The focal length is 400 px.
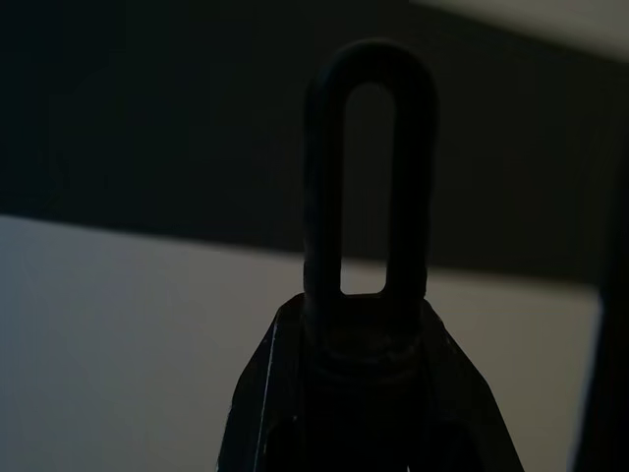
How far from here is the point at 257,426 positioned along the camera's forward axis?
0.203 feet

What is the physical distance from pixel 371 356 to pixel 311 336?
0.037 ft

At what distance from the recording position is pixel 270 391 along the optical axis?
0.067 metres

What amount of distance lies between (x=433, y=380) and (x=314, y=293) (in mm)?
26

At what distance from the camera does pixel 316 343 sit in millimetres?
71

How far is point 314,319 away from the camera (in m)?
0.073

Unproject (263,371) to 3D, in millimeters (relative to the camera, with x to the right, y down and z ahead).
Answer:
(-9, 25, 71)

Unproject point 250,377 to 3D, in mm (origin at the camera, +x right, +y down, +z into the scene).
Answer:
(-11, 26, 71)

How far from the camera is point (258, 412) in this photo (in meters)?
0.064

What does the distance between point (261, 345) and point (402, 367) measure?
2.7 cm

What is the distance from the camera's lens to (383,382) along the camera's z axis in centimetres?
7.1

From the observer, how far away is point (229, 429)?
6.3 centimetres

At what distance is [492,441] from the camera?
0.204ft

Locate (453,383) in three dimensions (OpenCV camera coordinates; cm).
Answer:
(2.5, 2.6, 6.9)

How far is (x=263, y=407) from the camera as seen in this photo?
6.4 cm
